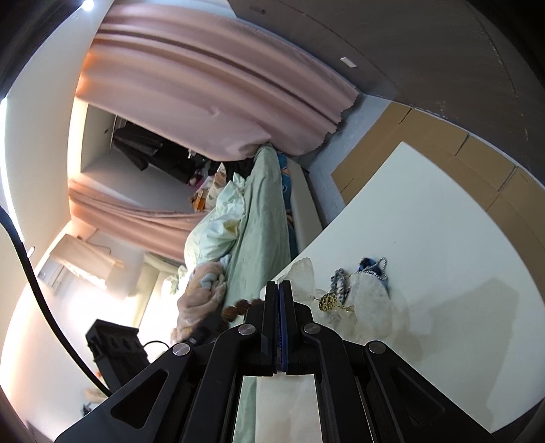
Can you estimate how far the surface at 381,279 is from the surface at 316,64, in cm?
~153.5 cm
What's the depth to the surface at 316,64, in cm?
~109.4 cm
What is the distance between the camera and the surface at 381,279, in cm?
~21.4 cm
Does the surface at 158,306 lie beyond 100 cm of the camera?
yes
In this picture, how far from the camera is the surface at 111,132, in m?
~1.828 m
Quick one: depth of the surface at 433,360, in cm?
~11.8 cm
